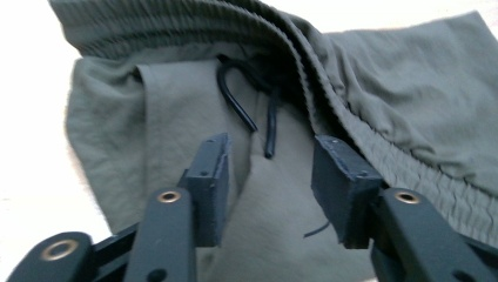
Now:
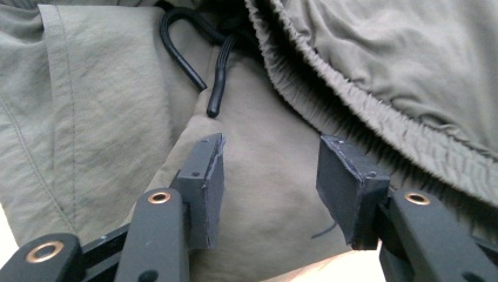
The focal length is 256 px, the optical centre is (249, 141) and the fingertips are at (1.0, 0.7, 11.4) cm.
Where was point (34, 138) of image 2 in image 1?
[127, 170]
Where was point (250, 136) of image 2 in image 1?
[296, 175]
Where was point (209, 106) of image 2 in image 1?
[266, 149]
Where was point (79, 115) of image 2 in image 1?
[164, 154]
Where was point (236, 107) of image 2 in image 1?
[284, 149]
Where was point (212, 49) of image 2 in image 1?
[257, 94]
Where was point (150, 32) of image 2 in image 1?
[215, 84]
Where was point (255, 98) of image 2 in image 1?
[298, 141]
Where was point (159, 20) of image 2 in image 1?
[218, 71]
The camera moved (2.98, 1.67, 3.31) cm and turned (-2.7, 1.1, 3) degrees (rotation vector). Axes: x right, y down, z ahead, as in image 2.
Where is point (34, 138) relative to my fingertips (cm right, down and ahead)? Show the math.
In image 1: (127, 170)
Lens distortion: small
Without the rotation = (127, 170) rotated by (2.7, -1.1, -3) degrees = (123, 165)
Shift in x = 123 − 34 = 89 px
Pixels from centre = 123 − 249 = -126 px
Depth = (focal length × move right − pixels from centre × move ahead) ÷ shift = (256 × 2.98 − (-126) × 3.31) ÷ 89 = (762.88 − (-417.06)) ÷ 89 = 1179.94 ÷ 89 = 13.3 cm
Right of the camera = (x − centre x) × depth ÷ focal length = (34 − 249) × 13.3 ÷ 256 = -11.2 cm
Down from the camera = (y − centre y) × depth ÷ focal length = (138 − 141) × 13.3 ÷ 256 = -0.2 cm
Offset = (right, down, depth) − fingertips = (-11.2, -0.2, 13.3) − (1.0, 0.7, 11.4) = (-12.2, -0.9, 1.9) cm
If I closed now, would that point be between the fingertips? no
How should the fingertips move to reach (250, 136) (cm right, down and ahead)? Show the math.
In image 1: (296, 175)
Lens distortion: small
Without the rotation = (296, 175) rotated by (2.7, -1.1, -3) degrees = (292, 160)
Shift in x = 292 − 250 = 42 px
Pixels from centre = 292 − 249 = 43 px
Depth = (focal length × move right − pixels from centre × move ahead) ÷ shift = (256 × 2.98 − 43 × 3.31) ÷ 42 = (762.88 − 142.33) ÷ 42 = 620.55 ÷ 42 = 14.8 cm
Right of the camera = (x − centre x) × depth ÷ focal length = (250 − 249) × 14.8 ÷ 256 = 0.1 cm
Down from the camera = (y − centre y) × depth ÷ focal length = (136 − 141) × 14.8 ÷ 256 = -0.3 cm
Offset = (right, down, depth) − fingertips = (0.1, -0.3, 14.8) − (1.0, 0.7, 11.4) = (-0.9, -1.0, 3.4) cm
If I closed now, would that point be between the fingertips? no
